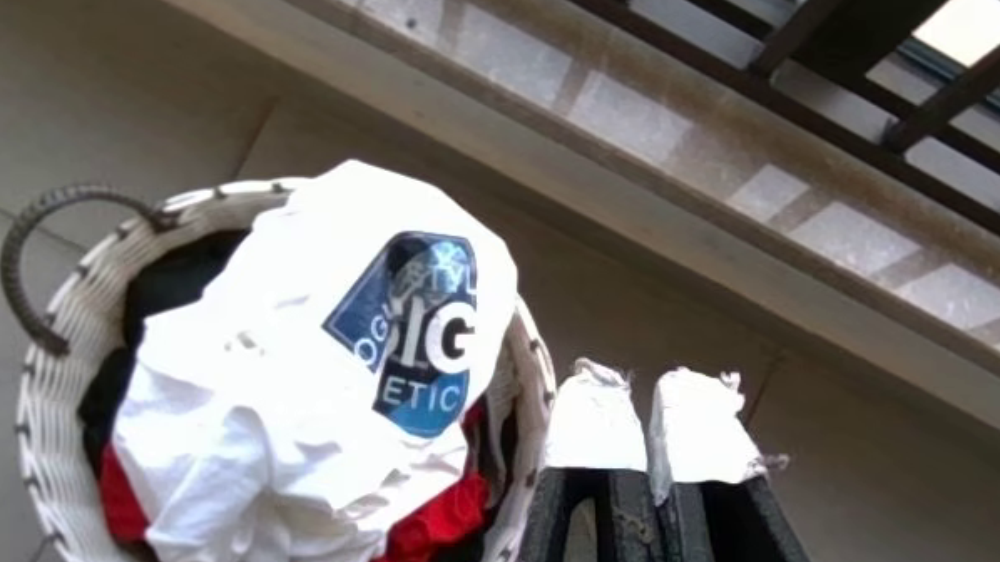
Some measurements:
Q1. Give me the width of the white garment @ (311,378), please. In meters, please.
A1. The white garment @ (311,378): about 0.213 m.

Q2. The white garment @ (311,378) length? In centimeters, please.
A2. Looks like 30.7 cm.

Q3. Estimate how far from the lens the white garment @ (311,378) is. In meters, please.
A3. Roughly 0.683 m from the viewpoint.

